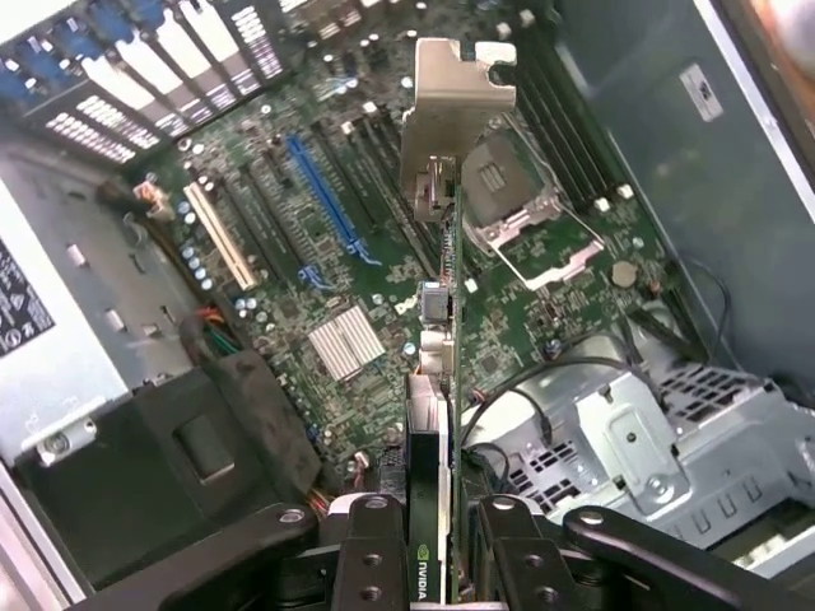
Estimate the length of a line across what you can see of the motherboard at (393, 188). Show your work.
True span: about 29.5 cm
Edges: (313, 37), (498, 384)
Span in the image = sqrt((498 - 313)^2 + (384 - 37)^2) = 393 px
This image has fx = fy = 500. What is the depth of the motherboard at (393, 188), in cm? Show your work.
Distance = focal length * true span / span in the image = 500 * 29.5 / 393 = 37.5 cm
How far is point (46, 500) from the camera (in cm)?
23.4
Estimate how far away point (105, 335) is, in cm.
24.1
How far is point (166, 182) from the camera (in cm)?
37.5
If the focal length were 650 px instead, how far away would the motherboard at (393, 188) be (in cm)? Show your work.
Distance = focal length * true span / span in the image = 650 * 29.5 / 393 = 48.8 cm
